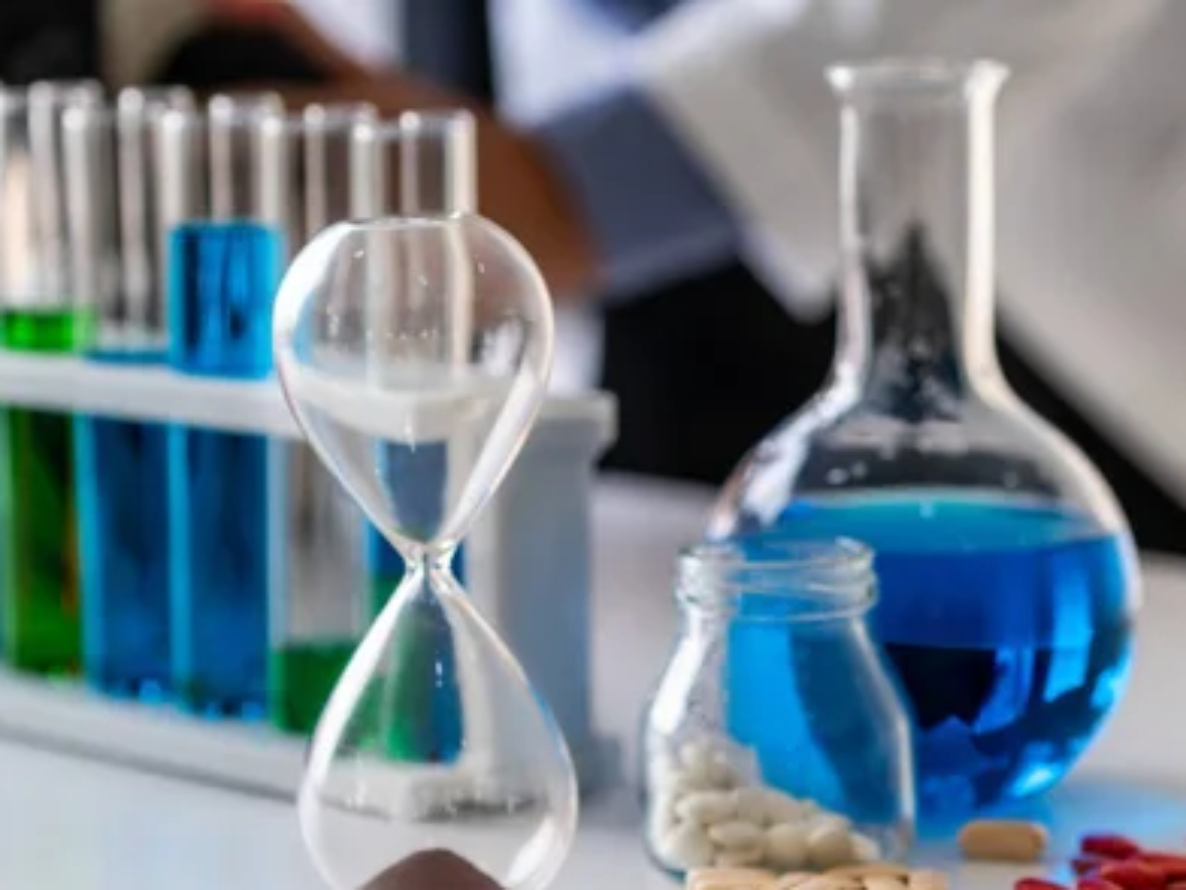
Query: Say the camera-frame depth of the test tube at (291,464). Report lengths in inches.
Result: 39.5 inches
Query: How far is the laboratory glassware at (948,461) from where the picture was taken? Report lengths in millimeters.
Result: 971 millimeters
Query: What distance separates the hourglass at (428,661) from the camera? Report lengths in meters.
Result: 0.888 meters
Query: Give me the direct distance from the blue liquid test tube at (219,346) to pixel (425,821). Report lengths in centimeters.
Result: 18.8 centimeters
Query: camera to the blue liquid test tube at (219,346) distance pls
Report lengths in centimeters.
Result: 102.4 centimeters
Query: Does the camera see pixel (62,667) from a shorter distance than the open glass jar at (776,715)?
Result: nope
